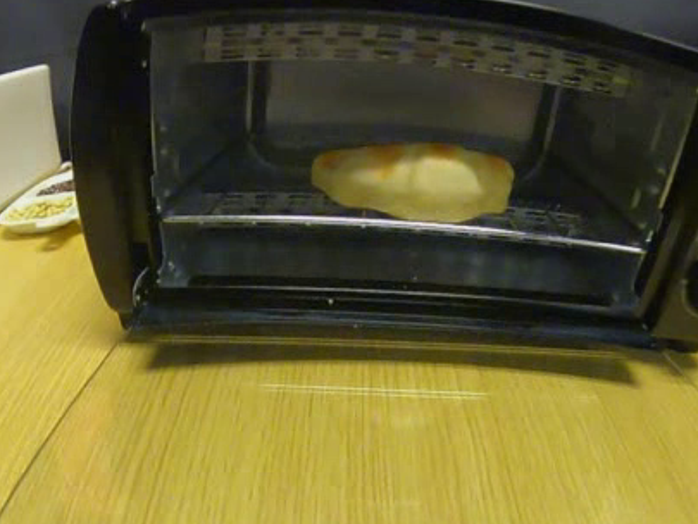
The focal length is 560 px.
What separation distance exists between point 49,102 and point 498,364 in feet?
1.844

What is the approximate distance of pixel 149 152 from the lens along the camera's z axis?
23.6cm

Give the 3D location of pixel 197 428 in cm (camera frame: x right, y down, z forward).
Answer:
(-6.2, 7.0, 20.3)

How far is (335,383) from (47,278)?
0.730 feet

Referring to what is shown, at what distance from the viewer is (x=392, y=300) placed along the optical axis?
0.826 feet

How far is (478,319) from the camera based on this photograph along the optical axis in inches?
9.70

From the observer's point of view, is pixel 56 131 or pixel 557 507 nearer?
pixel 557 507

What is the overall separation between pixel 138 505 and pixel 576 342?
20.7cm

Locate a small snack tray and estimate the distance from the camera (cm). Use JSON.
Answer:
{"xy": [42, 202], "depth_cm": 44.3}

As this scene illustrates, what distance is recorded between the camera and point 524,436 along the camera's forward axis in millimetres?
200

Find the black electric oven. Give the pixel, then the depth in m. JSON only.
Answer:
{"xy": [416, 162], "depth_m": 0.250}

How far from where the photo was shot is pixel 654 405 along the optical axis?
0.219 meters

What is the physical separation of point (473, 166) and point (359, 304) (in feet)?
0.294

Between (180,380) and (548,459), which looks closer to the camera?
(548,459)

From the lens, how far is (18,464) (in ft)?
0.586

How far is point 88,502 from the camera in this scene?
164 millimetres

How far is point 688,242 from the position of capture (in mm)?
219

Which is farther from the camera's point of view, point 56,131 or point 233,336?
point 56,131

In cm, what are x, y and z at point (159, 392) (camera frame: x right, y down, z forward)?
(-8.4, 5.8, 22.4)
